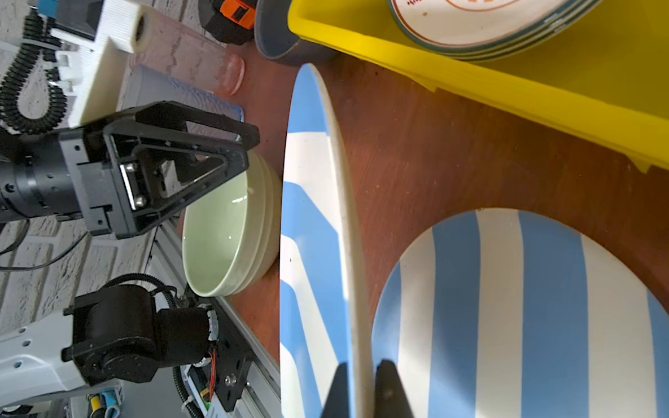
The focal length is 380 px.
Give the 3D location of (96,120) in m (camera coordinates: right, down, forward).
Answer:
(-0.159, -0.057, 0.266)

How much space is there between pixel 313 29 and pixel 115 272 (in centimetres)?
66.6

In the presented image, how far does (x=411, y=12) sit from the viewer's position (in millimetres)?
285

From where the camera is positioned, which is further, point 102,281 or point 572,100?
point 102,281

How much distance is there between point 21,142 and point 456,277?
30.2 cm

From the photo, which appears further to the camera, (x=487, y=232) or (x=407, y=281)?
(x=407, y=281)

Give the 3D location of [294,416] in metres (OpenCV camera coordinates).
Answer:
(-0.017, 0.085, 0.180)

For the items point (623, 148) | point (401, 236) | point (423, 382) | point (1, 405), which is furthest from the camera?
point (1, 405)

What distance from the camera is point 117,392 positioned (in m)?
0.775

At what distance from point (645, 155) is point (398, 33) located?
26.1 cm

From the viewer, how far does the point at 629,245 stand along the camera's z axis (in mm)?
194

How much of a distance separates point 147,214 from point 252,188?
13.7cm

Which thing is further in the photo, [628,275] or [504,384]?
[504,384]

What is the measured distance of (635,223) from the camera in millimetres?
192

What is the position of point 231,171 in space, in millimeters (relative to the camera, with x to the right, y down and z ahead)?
(-68, -24, 261)

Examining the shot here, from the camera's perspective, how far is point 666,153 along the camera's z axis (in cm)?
11.1

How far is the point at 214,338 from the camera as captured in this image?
0.505 meters

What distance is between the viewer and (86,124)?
25.6 centimetres

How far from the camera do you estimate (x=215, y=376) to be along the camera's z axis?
49.2cm

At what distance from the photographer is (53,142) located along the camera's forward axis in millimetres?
262

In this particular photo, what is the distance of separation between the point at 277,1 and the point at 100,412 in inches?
29.40

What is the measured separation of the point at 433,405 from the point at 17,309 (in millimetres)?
727

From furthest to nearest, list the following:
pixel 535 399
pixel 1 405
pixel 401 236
pixel 1 405 → pixel 401 236 → pixel 535 399
